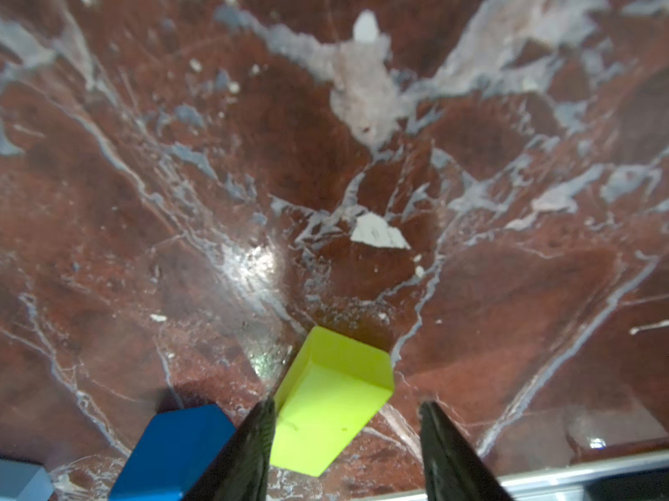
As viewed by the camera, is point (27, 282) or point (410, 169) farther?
point (27, 282)

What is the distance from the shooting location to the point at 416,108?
0.063m

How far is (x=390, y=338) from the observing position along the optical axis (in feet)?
0.321

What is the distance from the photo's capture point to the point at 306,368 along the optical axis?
0.286 ft

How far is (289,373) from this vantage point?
0.102 m

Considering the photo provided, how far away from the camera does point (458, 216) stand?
75 mm

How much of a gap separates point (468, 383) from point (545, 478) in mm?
87

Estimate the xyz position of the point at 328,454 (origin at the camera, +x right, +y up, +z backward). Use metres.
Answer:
(-0.002, -0.072, -0.107)

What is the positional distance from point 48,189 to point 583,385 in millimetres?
185

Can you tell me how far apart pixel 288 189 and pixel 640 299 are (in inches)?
4.41

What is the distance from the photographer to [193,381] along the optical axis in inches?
4.53

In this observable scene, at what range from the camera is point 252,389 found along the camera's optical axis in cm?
11.6

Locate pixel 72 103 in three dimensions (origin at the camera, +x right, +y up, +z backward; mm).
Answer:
(-60, 32, -67)

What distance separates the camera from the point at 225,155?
71mm

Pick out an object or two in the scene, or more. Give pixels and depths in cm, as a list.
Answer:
- lime brick [334,400]: 9.2 cm

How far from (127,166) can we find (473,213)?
0.090 metres
